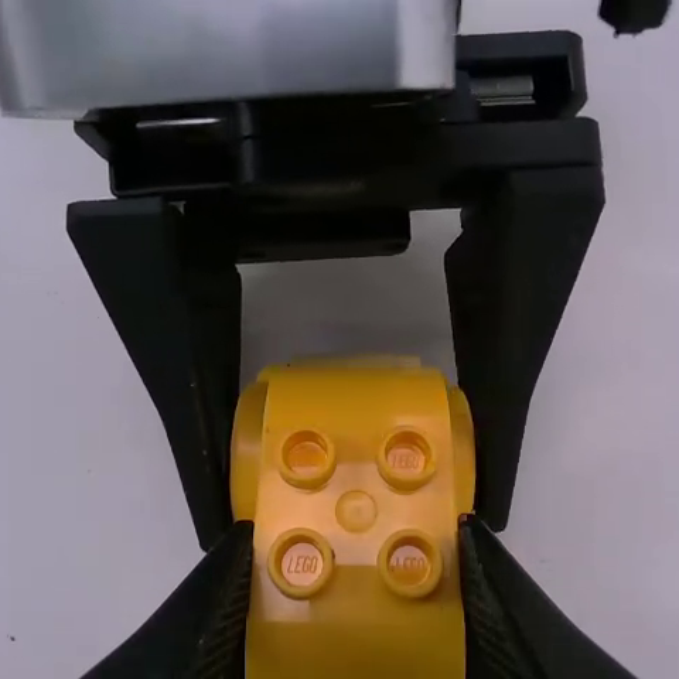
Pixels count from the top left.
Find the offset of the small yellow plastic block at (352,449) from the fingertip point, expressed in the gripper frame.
Left: 0 mm, up: 18 mm, forward: 5 mm

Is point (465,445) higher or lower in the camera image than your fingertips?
Higher

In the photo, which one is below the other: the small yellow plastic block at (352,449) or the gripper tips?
The gripper tips

